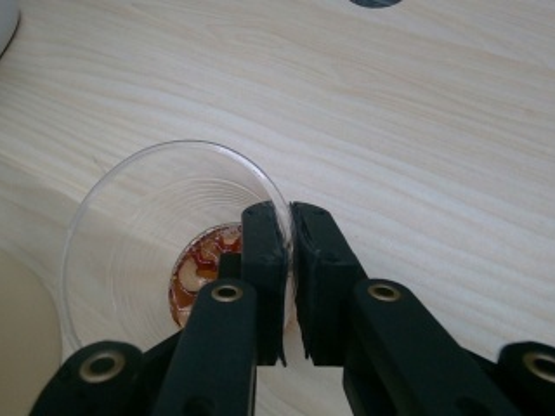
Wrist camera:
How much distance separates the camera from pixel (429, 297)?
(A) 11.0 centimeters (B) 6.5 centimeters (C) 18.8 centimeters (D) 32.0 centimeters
(C) 18.8 centimeters
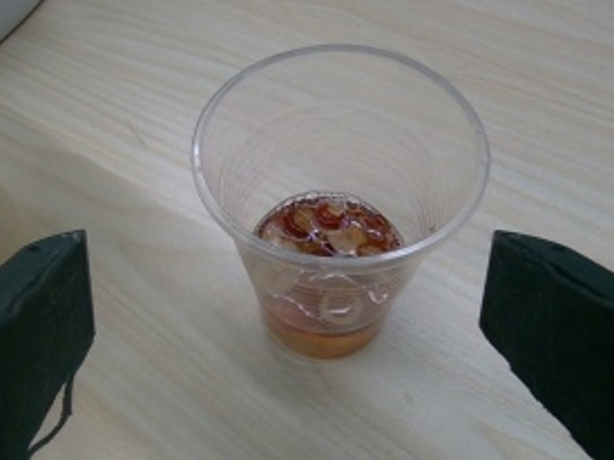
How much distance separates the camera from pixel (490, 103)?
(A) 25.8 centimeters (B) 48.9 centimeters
(A) 25.8 centimeters
